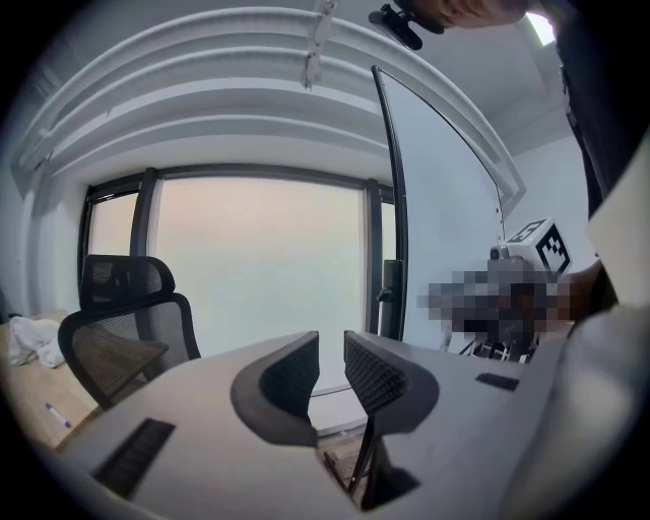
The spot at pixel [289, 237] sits 1.00 m from the camera.
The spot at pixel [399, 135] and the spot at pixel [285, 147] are 0.72 m apart.
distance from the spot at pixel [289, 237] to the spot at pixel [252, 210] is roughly 0.31 m
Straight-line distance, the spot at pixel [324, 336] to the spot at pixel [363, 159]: 1.25 m.
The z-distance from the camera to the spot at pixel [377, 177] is 1.06 m.
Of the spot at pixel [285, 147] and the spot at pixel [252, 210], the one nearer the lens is the spot at pixel [285, 147].
